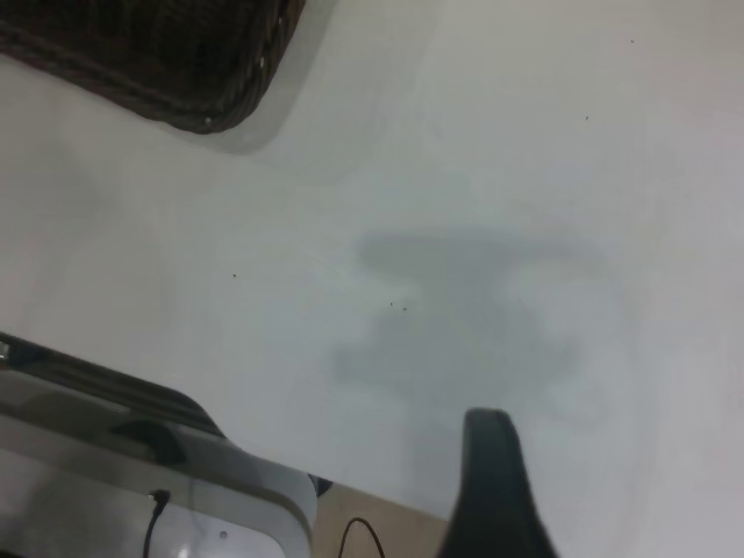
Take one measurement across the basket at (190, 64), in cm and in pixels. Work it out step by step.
Physical size: about 12.9 cm
Edge pixels: (34, 66), (277, 66)
Size in pixels = 277 - 34 = 243 px
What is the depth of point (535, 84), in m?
0.48
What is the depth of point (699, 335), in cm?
49.0
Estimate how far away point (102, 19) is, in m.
0.44
